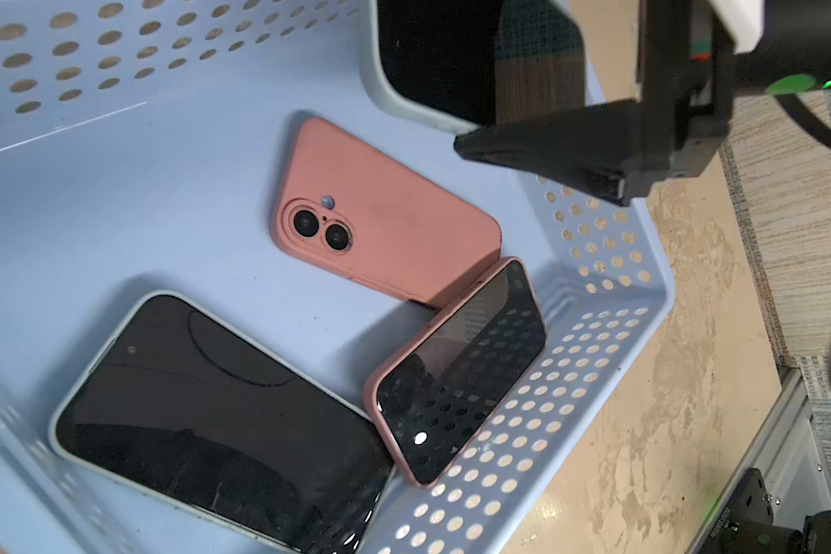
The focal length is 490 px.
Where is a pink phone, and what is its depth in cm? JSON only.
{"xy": [443, 384], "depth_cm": 28.8}
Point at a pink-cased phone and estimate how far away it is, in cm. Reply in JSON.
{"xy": [364, 219], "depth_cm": 27.5}
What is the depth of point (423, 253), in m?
0.30
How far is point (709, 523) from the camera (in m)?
0.50
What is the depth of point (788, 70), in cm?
16.2
